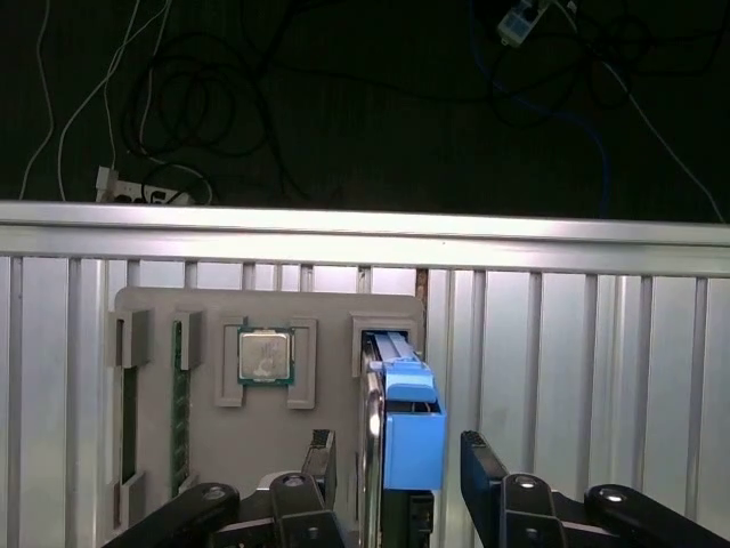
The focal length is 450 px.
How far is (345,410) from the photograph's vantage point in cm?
30.5

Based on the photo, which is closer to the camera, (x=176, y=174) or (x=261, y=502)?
(x=261, y=502)

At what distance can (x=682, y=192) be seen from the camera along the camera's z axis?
1.17 metres

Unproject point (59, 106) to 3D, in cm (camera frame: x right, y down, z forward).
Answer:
(-77.1, -43.8, 112.7)

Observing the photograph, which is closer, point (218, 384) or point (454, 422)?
point (218, 384)

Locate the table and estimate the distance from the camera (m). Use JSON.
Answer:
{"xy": [570, 343], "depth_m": 0.317}

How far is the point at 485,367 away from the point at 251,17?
1141 millimetres

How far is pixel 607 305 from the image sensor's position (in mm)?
317

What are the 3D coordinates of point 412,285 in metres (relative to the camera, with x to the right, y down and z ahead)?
(0.033, 0.004, 0.313)

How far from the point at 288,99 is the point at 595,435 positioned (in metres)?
1.05

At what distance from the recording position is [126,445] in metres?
0.29

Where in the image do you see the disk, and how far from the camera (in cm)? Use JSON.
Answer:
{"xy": [408, 440], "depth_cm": 15.4}

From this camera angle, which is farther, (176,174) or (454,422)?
(176,174)

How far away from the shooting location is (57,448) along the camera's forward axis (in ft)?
1.02

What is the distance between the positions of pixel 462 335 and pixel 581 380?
0.300 ft

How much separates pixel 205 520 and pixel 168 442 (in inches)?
8.15

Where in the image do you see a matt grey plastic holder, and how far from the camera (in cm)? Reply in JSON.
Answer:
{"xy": [331, 314], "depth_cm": 30.5}

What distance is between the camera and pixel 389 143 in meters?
1.14

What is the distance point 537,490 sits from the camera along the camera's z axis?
0.11 m

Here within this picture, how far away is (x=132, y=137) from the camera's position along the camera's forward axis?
1.13 metres
